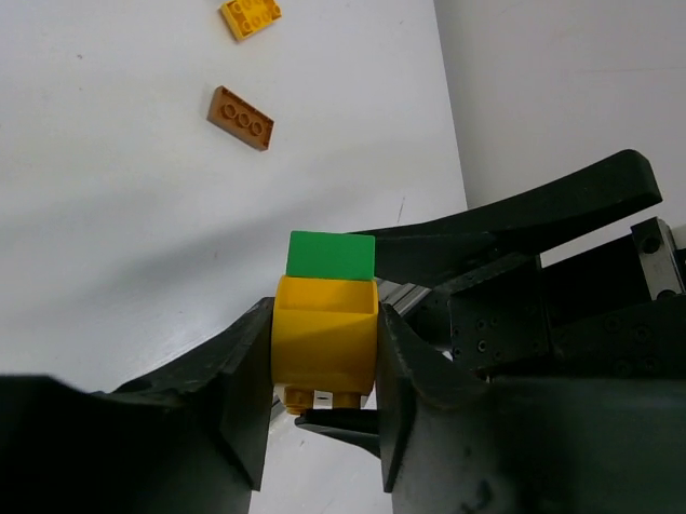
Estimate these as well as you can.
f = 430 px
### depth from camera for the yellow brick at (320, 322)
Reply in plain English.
In this image, the depth of the yellow brick at (320, 322) is roughly 134 millimeters.

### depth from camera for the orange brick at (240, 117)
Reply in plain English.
In this image, the depth of the orange brick at (240, 117) is roughly 390 millimeters.

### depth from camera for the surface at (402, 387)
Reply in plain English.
In this image, the depth of the surface at (402, 387) is roughly 78 millimeters.

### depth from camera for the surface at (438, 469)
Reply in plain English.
In this image, the depth of the surface at (438, 469) is roughly 59 millimeters.

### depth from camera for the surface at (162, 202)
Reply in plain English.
In this image, the depth of the surface at (162, 202) is roughly 343 millimeters.

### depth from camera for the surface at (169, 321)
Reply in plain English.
In this image, the depth of the surface at (169, 321) is roughly 345 millimeters.

